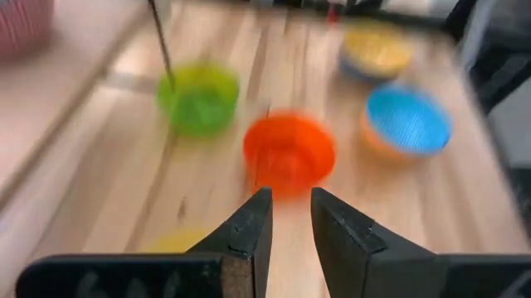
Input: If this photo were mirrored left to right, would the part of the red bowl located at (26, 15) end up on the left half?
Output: no
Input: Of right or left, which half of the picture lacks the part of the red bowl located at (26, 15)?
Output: right
